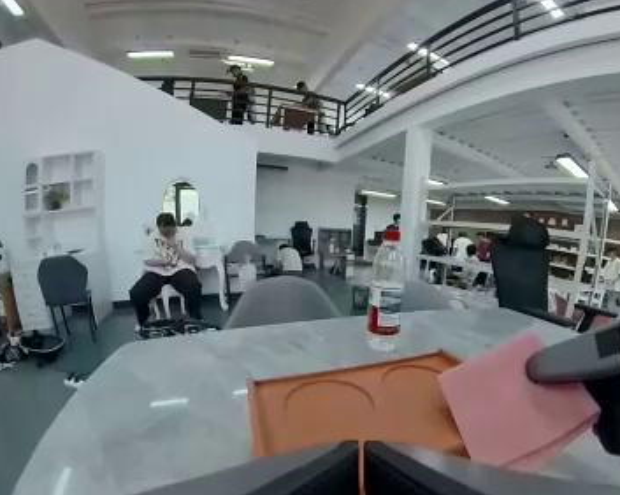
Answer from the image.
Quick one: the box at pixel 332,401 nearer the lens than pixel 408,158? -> Yes
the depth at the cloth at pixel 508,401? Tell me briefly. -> Looking through the camera, the cloth at pixel 508,401 is about 0.15 m away.
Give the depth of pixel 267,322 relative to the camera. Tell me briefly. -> The z-distance from the camera to pixel 267,322 is 0.76 m.
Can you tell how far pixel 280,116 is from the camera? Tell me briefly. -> From the viewpoint of this photo, pixel 280,116 is 4.85 m away.
